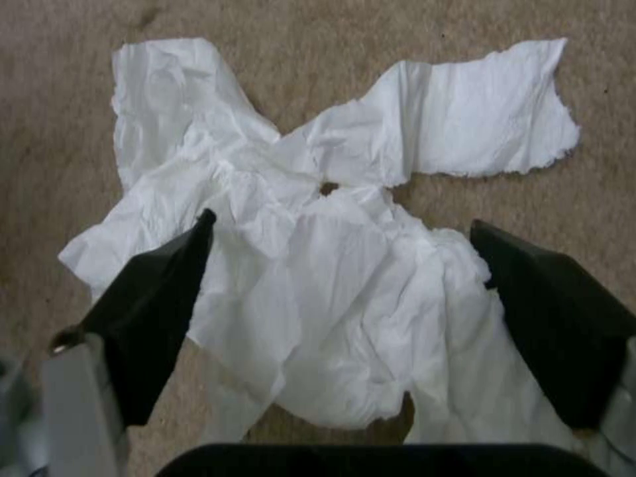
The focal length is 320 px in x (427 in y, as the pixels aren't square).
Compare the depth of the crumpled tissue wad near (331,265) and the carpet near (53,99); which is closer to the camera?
the crumpled tissue wad
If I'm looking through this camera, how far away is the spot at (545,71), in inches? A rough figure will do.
5 in
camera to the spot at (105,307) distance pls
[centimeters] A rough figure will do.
8 cm
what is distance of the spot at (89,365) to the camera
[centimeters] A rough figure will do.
6 cm
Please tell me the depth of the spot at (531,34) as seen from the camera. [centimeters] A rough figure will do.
14 cm
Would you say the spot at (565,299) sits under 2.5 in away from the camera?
no
